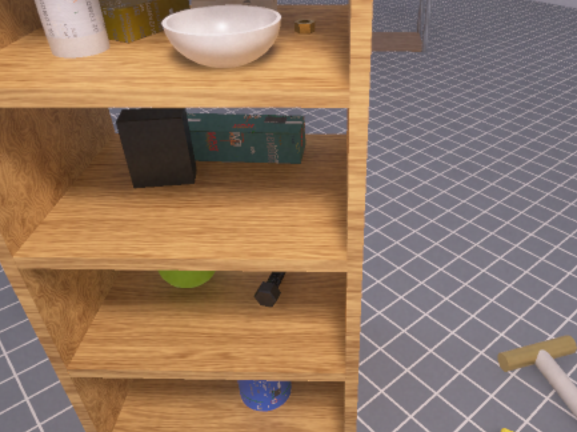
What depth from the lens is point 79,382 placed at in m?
0.566

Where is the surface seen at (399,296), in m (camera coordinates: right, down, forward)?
(0.182, 0.132, 0.821)

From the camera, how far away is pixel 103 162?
59.1cm

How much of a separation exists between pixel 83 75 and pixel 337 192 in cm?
24.9

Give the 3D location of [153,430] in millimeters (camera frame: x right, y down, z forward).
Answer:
(-165, 265, 641)

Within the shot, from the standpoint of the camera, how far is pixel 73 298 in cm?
55.5

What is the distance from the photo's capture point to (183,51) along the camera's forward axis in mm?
369

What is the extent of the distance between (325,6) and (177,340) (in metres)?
0.389

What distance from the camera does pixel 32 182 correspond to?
19.08 inches

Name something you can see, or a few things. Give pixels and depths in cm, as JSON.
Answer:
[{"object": "bowl", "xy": [223, 44], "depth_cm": 35.2}, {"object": "box", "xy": [139, 10], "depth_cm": 44.4}, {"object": "bolt", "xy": [269, 290], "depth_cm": 58.2}]

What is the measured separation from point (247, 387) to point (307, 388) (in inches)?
3.62

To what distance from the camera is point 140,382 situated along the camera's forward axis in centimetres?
70.3

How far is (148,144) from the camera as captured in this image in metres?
0.512

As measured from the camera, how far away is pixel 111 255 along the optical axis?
450 mm
